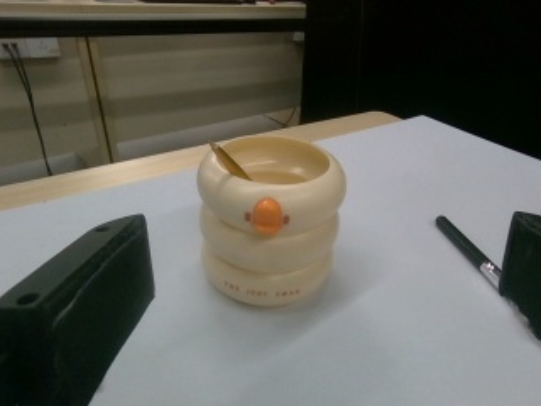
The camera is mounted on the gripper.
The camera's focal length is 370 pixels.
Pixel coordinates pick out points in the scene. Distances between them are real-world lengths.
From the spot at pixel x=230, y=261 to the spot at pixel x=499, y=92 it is 1.077 metres.
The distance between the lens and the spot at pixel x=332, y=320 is 0.259 metres.
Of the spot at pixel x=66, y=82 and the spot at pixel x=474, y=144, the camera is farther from the spot at pixel x=66, y=82.
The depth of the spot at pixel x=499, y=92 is 1.004 metres.
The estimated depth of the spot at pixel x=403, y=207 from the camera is 0.389 metres.
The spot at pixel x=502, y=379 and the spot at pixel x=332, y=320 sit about 0.113 metres from each other.
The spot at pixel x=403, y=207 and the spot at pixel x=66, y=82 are 1.259 metres apart.
